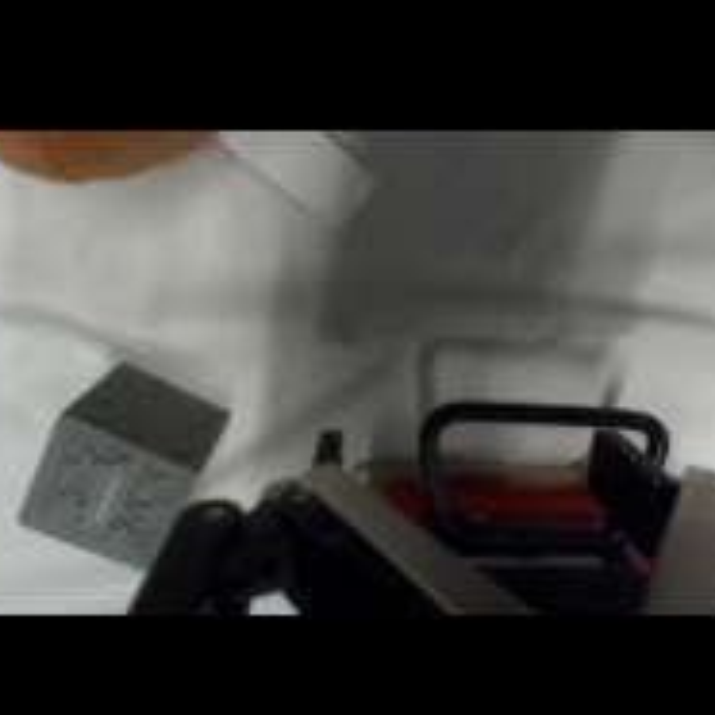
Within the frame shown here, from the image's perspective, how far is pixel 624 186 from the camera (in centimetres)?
19.9

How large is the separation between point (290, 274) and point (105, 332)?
0.292ft

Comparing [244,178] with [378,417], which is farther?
[378,417]

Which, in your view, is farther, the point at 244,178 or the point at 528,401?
the point at 528,401

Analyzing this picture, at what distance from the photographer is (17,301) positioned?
0.21m

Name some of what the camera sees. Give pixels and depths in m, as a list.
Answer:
- small grey cube [121,463]: 0.184 m

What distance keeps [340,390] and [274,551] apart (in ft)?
0.43

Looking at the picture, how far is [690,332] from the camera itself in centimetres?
22.1

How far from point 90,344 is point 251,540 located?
0.536ft

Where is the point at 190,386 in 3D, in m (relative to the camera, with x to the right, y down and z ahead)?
(-0.081, 0.014, 0.228)

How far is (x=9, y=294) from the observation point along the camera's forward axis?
0.693ft

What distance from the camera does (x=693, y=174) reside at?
19.8 cm

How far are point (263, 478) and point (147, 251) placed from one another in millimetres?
123

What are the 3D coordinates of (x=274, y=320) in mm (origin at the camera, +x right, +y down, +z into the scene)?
(-38, -17, 218)

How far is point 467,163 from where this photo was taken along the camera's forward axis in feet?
0.65

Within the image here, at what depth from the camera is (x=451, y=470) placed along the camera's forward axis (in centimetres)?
24.2

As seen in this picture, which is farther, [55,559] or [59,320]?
[55,559]

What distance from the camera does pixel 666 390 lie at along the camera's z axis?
0.23 meters
